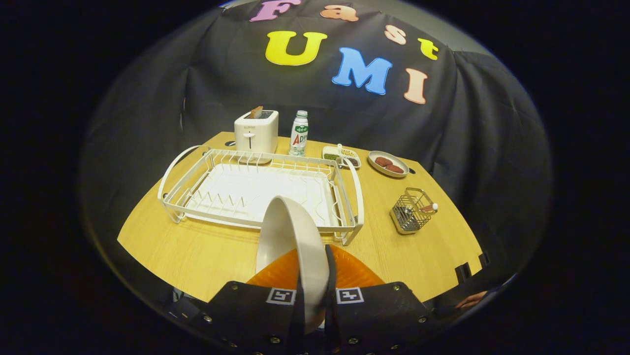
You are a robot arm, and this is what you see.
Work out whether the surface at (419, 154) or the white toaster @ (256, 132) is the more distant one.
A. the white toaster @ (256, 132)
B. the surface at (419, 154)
B. the surface at (419, 154)

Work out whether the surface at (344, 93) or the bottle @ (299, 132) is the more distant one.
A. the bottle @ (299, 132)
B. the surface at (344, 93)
B. the surface at (344, 93)

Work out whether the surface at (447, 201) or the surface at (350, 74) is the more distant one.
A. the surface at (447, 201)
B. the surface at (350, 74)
B. the surface at (350, 74)

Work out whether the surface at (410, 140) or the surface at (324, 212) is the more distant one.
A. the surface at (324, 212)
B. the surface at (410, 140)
B. the surface at (410, 140)

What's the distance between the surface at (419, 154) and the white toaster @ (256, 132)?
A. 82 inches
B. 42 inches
B. 42 inches

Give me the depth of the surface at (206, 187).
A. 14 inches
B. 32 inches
A. 14 inches

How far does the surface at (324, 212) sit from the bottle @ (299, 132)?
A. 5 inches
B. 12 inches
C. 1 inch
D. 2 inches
B. 12 inches

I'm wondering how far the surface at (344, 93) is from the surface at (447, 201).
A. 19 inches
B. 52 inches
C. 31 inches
C. 31 inches

